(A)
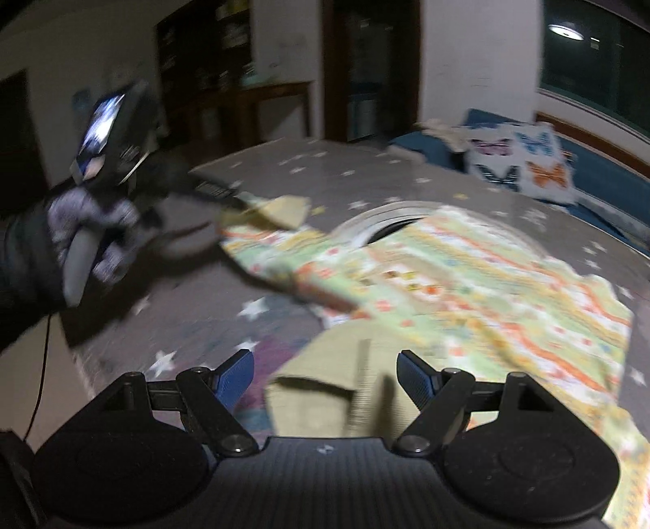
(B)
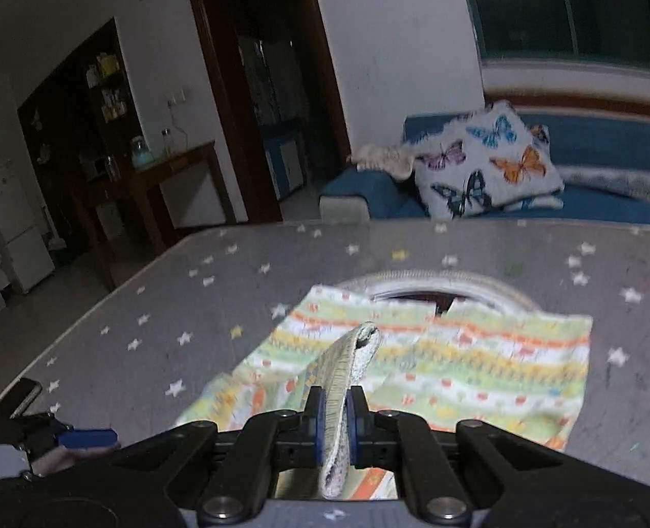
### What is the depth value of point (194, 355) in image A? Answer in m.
0.233

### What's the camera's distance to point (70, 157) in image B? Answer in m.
3.427

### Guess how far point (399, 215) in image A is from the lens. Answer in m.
0.408

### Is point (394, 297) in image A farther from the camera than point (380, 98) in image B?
no

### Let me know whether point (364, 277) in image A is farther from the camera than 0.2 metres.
yes

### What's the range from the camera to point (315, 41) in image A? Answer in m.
1.898

